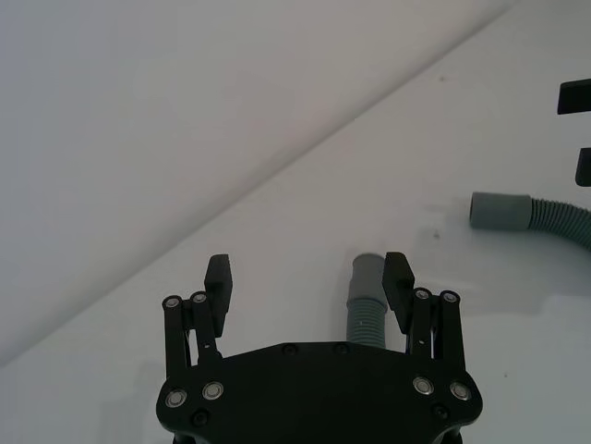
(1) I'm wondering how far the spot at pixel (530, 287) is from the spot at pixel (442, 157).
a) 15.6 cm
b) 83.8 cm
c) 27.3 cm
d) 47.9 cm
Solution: a
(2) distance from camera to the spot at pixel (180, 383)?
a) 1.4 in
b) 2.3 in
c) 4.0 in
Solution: c
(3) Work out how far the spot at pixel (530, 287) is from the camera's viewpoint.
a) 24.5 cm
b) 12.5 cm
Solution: a
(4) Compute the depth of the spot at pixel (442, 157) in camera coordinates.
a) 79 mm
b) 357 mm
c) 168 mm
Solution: b
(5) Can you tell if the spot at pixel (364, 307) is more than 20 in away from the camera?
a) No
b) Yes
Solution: a
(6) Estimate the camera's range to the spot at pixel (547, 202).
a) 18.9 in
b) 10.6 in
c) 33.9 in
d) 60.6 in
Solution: b
